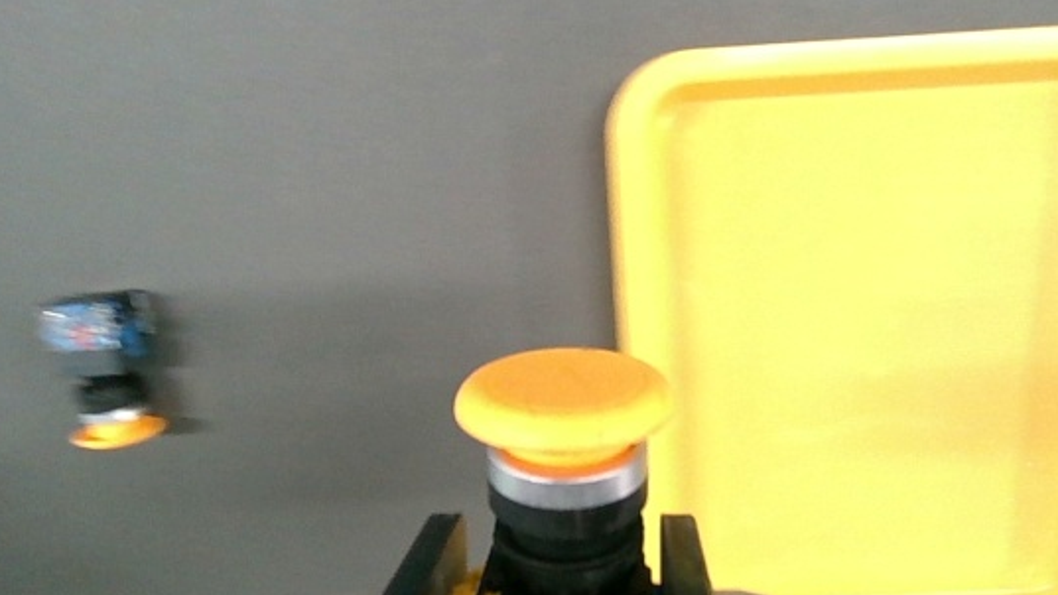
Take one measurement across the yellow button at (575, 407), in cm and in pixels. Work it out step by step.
True span: about 3.9 cm
Endpoints: (456, 407), (670, 407)
Span in the image = 670 - 456 = 214 px
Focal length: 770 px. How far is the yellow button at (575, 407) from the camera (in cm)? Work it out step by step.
Distance = focal length * true span / span in the image = 770 * 3.9 / 214 = 14.0 cm
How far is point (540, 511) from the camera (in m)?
0.133
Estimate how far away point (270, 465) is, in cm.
42.8
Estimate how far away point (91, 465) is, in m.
0.431
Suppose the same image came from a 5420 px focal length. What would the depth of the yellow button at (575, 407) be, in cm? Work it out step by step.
Distance = focal length * true span / span in the image = 5420 * 3.9 / 214 = 98.8 cm
